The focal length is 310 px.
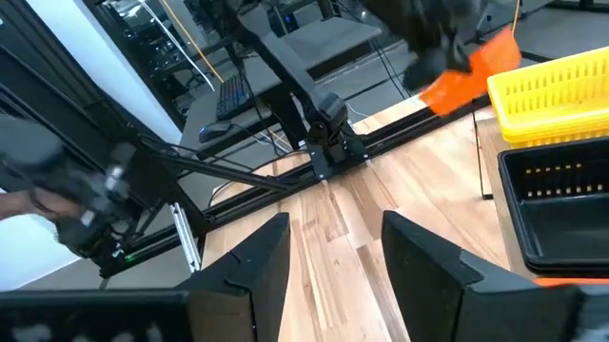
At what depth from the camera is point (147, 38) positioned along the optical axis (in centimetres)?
348.2

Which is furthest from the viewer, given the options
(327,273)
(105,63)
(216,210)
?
(105,63)

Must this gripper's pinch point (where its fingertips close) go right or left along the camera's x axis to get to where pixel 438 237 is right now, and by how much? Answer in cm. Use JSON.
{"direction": "right", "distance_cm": 2.4}

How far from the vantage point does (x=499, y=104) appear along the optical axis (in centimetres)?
31.2

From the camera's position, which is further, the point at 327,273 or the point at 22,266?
the point at 22,266

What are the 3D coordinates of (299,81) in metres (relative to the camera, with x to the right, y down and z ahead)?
(-0.022, -0.179, 0.608)

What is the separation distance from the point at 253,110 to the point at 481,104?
0.717 m

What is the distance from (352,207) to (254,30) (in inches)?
14.94

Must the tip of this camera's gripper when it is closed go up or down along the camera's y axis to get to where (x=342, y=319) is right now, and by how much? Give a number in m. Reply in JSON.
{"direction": "down", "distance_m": 0.192}

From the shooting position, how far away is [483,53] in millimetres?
414

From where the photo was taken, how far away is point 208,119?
1.146m

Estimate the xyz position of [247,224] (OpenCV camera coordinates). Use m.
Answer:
(-0.141, 0.121, 0.697)

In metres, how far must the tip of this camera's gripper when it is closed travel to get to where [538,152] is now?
0.233

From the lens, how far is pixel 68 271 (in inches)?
106.85

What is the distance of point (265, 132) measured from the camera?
104.9 centimetres

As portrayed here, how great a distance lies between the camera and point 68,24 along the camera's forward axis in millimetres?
2876

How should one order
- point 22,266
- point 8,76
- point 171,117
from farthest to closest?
1. point 171,117
2. point 22,266
3. point 8,76

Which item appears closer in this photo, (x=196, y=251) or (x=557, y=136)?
(x=557, y=136)

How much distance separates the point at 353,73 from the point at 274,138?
2.689 m

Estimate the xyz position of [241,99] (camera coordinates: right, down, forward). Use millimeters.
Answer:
(-258, -271, 1151)

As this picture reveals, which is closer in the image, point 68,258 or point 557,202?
point 557,202

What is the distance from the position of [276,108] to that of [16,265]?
317.1cm

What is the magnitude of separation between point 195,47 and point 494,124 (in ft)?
12.356

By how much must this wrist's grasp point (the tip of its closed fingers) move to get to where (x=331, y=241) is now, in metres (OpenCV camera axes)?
(0.028, 0.109, 0.447)

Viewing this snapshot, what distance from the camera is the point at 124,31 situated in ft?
11.101

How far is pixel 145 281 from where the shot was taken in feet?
2.289
